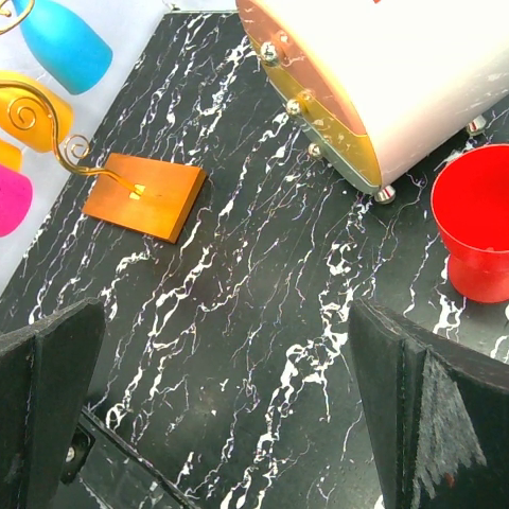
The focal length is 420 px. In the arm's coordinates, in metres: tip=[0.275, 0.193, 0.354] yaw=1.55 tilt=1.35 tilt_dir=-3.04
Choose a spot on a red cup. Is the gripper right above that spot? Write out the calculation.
Red cup: pixel (501, 217)
Going straight down, the gripper lands at: (387, 399)
Offset right in the image ≈ 0.129 m
Offset up in the image ≈ 0.131 m
Image right, in the arm's axes = (cos(yaw), sin(yaw)) = (cos(1.55), sin(1.55)) = (0.021, 1.000)
Image up, in the arm's axes = (-sin(yaw), cos(yaw)) = (-1.000, 0.021)
Move = offset right × image right + offset up × image up = 0.129 × (0.021, 1.000) + 0.131 × (-1.000, 0.021) = (-0.128, 0.132) m
Goal = tip + move = (0.275, 0.193) + (-0.128, 0.132) = (0.147, 0.325) m
Length of the move = √((-0.128)² + 0.132²) = 0.184 m
Lined up (within 0.02 m)? 0.184 ≥ 0.02, so no
